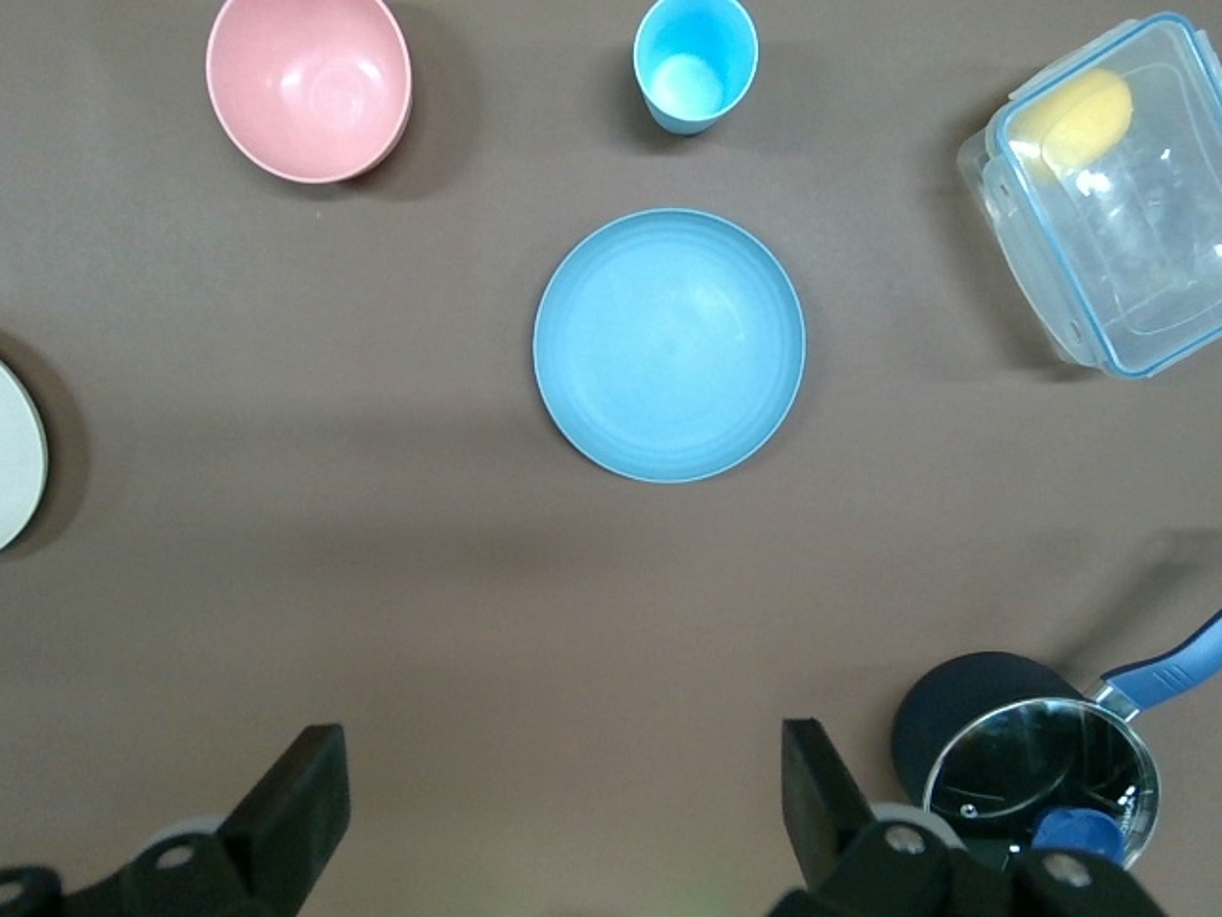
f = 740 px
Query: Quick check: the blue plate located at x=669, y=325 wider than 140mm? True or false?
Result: True.
